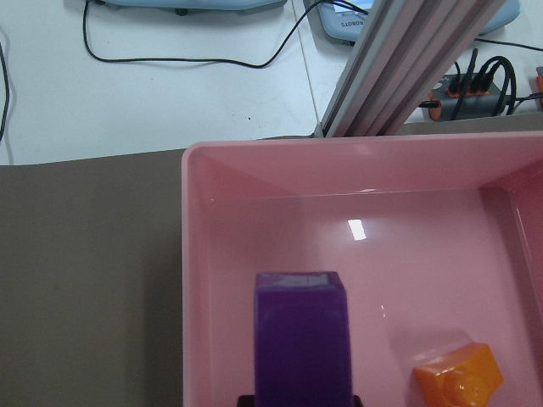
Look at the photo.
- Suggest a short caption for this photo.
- Toy blocks over a pink bin
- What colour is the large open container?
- Pink
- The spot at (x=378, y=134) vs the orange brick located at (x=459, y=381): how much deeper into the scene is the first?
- Subtracting the depth of the orange brick located at (x=459, y=381) from that of the spot at (x=378, y=134) gives 2.3 in.
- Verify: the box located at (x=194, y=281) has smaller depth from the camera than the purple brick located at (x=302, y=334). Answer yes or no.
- no
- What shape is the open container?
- Rectangular, with rounded corners
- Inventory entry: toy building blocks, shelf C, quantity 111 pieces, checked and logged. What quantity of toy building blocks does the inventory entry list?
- 111 pieces
